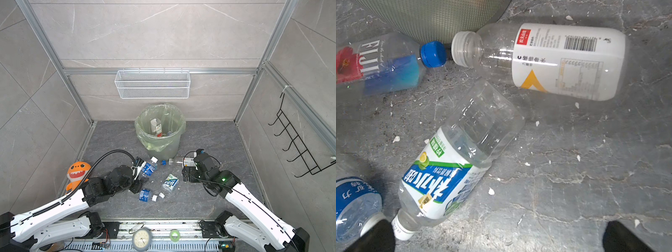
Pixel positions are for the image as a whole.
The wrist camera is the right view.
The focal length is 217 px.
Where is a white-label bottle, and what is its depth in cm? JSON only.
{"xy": [569, 60], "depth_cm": 20.0}
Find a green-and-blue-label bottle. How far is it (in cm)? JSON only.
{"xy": [451, 167], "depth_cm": 22.2}
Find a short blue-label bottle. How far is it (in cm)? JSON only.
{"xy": [344, 208], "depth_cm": 25.8}
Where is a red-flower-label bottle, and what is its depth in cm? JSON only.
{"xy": [370, 67], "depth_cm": 26.9}
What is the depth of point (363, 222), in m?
0.265
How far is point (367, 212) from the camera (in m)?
0.272
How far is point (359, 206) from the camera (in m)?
0.269
